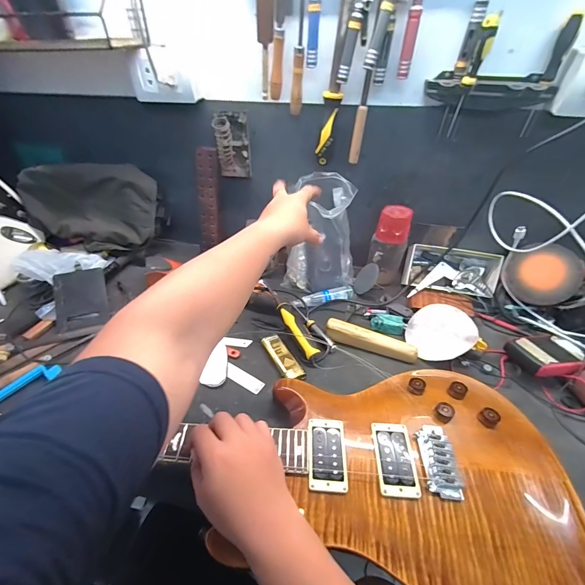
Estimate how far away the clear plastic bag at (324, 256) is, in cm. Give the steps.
Edges: (322, 171), (316, 293)
Real span ≈ 25.7 cm
Apparent span = √((322 − 316)² + (293 − 171)²) = 122 px
Focal length ≈ 310 px
Depth = focal length × real span / apparent span = 310 × 25.7 / 122 = 65.3 cm
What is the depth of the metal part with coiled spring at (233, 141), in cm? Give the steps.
Edges: (228, 111), (235, 177)
Real span ≈ 13.5 cm
Apparent span = √((235 − 228)² + (177 − 111)²) = 66 px
Depth = focal length × real span / apparent span = 310 × 13.5 / 66 = 63.4 cm
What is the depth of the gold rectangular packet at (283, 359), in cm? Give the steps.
Edges: (266, 337), (297, 378)
Real span ≈ 9.4 cm
Apparent span = √((297 − 266)² + (378 − 337)²) = 51 px
Depth = focal length × real span / apparent span = 310 × 9.4 / 51 = 57.1 cm
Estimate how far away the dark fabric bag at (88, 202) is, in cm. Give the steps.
Edges: (22, 203), (159, 203)
Real span ≈ 32.4 cm
Apparent span = 159 − 22 = 137 px
Depth = focal length × real span / apparent span = 310 × 32.4 / 137 = 73.3 cm
